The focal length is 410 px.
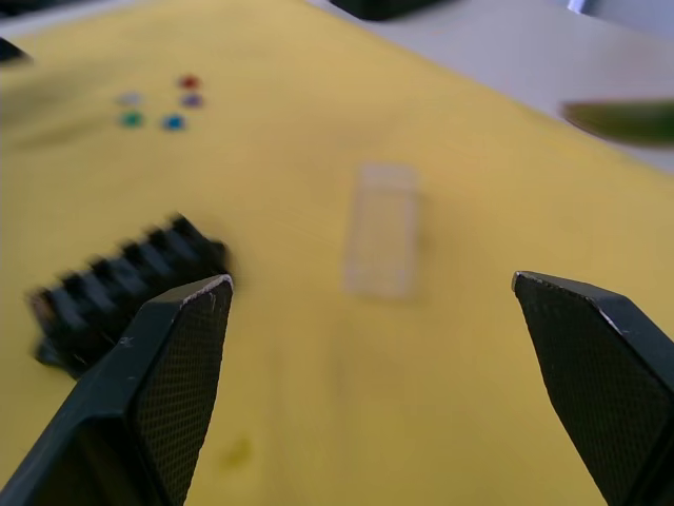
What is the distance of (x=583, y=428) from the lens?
7.5 cm

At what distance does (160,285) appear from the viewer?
217mm

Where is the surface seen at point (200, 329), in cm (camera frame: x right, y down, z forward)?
(-2.6, 1.5, 8.0)

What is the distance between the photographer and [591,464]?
0.073m

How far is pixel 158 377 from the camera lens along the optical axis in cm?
6.1

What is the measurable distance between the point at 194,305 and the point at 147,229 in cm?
22.3

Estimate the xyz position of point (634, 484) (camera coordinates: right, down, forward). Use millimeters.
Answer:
(45, 35, 62)

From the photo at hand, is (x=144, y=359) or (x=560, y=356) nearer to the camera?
(x=144, y=359)

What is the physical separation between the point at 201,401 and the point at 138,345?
21 millimetres

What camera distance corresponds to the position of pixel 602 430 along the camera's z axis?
0.227 feet

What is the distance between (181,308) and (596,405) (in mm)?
74

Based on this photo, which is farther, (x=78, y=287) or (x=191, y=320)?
(x=78, y=287)

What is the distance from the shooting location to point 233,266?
0.835 feet

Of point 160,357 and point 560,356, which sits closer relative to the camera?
point 160,357

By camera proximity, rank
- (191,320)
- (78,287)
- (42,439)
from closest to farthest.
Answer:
(42,439)
(191,320)
(78,287)

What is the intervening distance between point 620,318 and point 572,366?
1.5 cm

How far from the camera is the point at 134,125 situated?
0.364 meters

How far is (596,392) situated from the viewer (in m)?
0.071

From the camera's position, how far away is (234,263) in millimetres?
256

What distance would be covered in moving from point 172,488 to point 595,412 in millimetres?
72

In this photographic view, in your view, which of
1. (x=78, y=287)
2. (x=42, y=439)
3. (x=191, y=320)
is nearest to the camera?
(x=42, y=439)

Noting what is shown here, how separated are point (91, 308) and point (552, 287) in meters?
0.205

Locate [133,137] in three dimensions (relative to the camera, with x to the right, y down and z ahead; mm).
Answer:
(-175, -99, 352)
